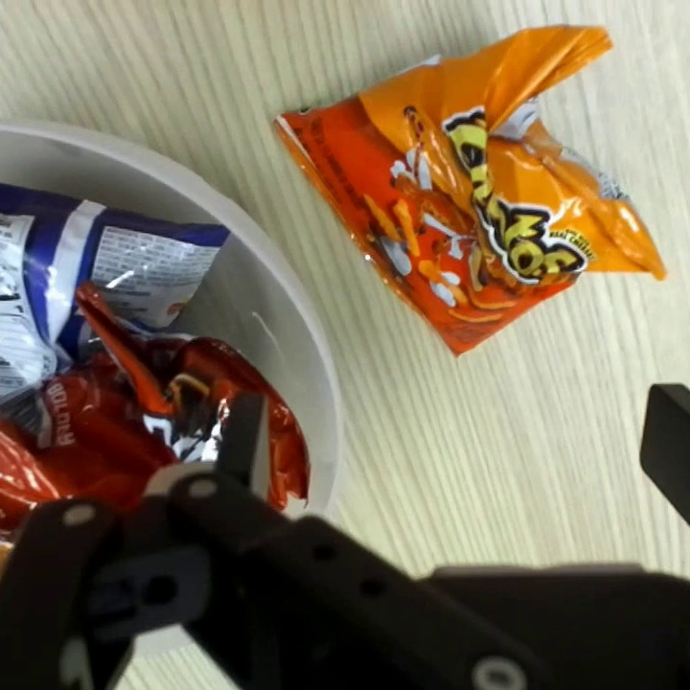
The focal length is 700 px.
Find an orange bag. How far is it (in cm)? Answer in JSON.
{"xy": [482, 214], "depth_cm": 20.7}
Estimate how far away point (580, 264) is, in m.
0.222
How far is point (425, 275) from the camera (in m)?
0.255
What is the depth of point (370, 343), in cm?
30.3
